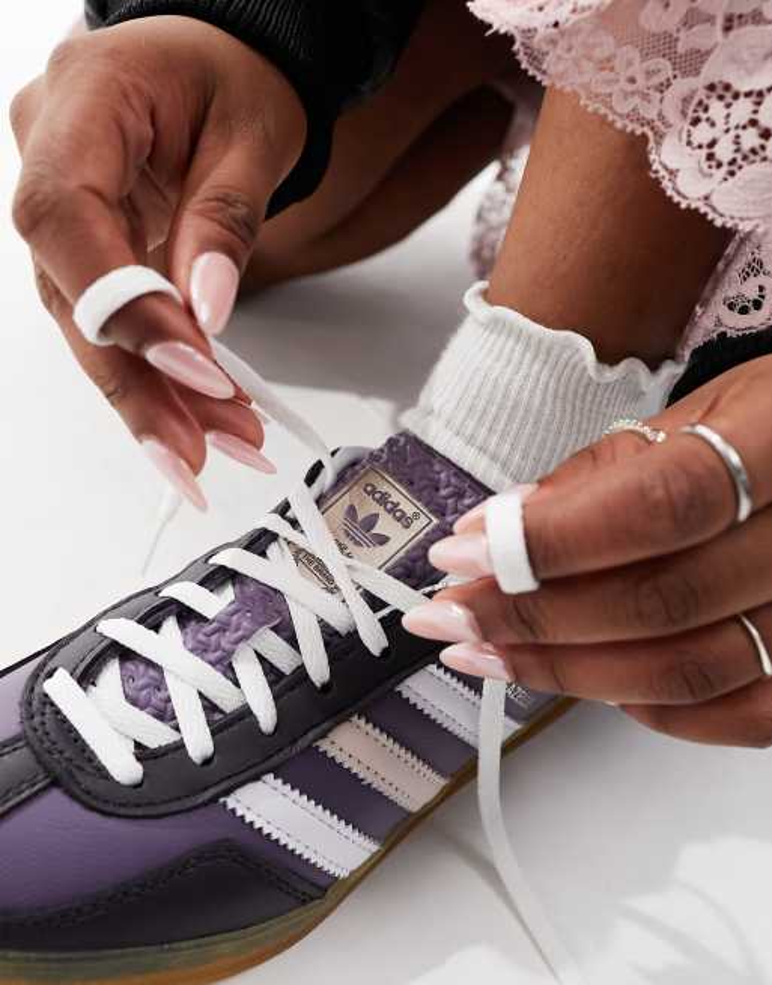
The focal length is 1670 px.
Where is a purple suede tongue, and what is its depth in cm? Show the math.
Position in the image: (361, 529)
Opposite edges: (130, 701), (455, 466)
Apparent size = sqrt((455 - 130)^2 + (701 - 466)^2) = 401 px
True size ≈ 12.8 cm
Depth = focal length * true size / apparent size = 1670 * 12.8 / 401 = 53.3 cm
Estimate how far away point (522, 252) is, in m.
0.527
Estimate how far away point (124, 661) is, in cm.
52.6
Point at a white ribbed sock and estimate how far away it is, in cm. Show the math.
Position in the image: (525, 393)
Opposite edges: (405, 414), (673, 384)
Apparent size = sqrt((673 - 405)^2 + (414 - 384)^2) = 270 px
True size ≈ 8.6 cm
Depth = focal length * true size / apparent size = 1670 * 8.6 / 270 = 53.2 cm
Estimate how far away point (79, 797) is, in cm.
49.9
